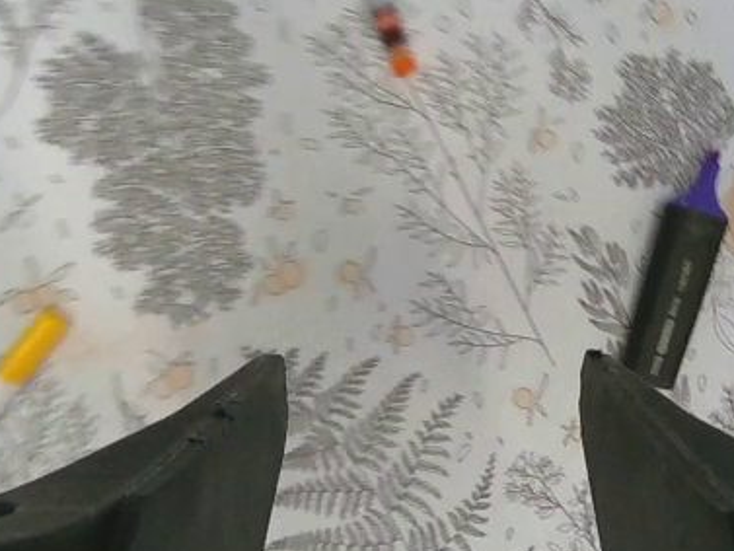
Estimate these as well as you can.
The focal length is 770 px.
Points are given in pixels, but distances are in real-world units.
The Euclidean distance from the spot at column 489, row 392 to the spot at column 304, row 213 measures 10.5 cm.
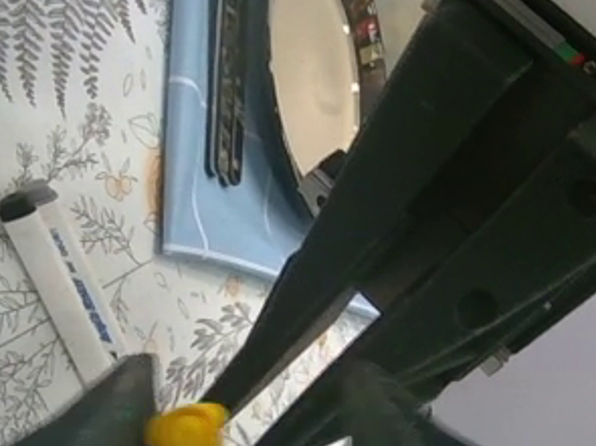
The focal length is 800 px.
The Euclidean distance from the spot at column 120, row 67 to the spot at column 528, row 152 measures 23.1 cm.
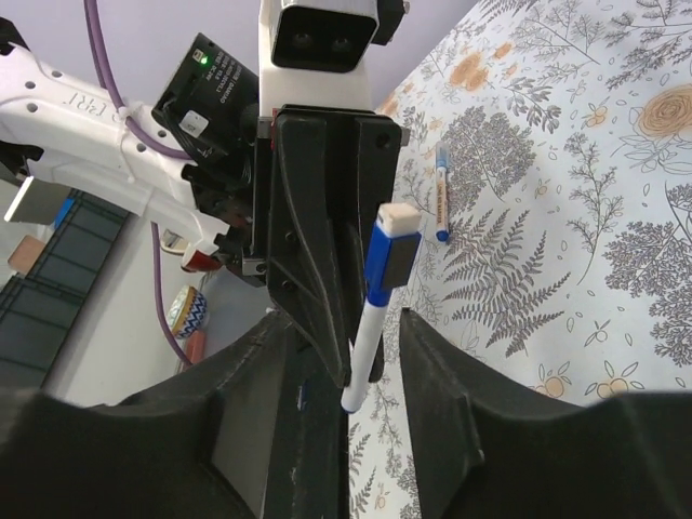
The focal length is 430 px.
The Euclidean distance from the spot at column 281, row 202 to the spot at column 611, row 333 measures 20.3 cm.
